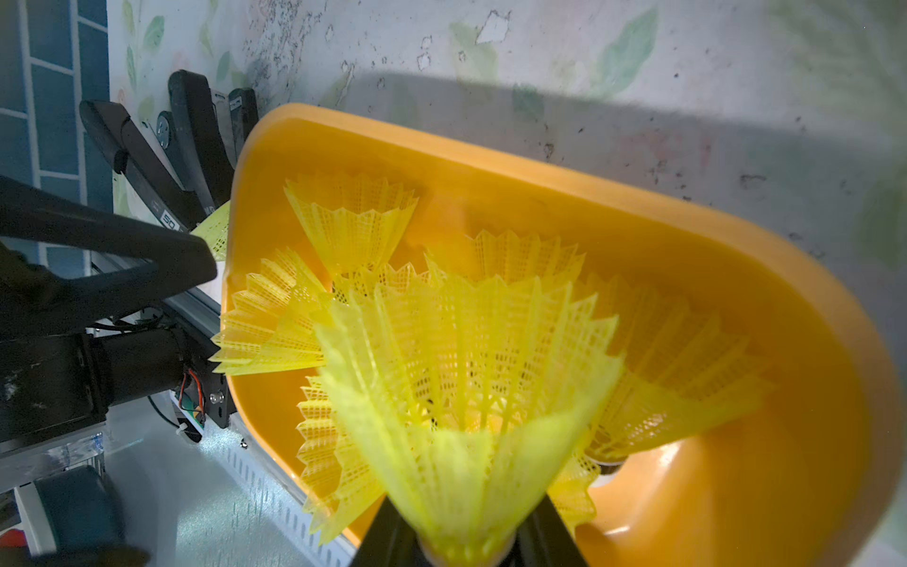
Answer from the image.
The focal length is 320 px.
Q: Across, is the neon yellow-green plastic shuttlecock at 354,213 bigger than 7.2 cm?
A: nope
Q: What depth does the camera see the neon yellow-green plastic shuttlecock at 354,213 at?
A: 14.6 cm
